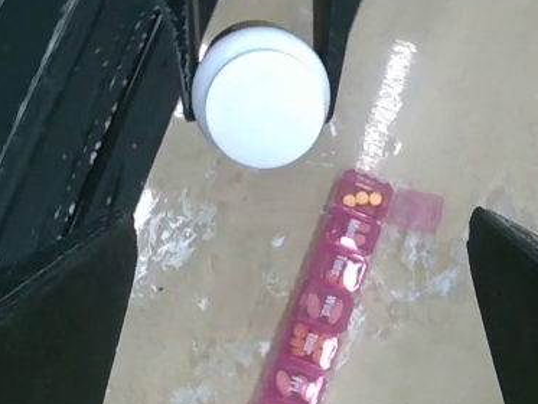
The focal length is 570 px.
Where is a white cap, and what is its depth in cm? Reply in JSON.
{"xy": [261, 88], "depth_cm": 18.0}
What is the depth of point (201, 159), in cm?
43.2
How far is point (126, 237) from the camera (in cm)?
14.1
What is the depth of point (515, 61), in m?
0.477
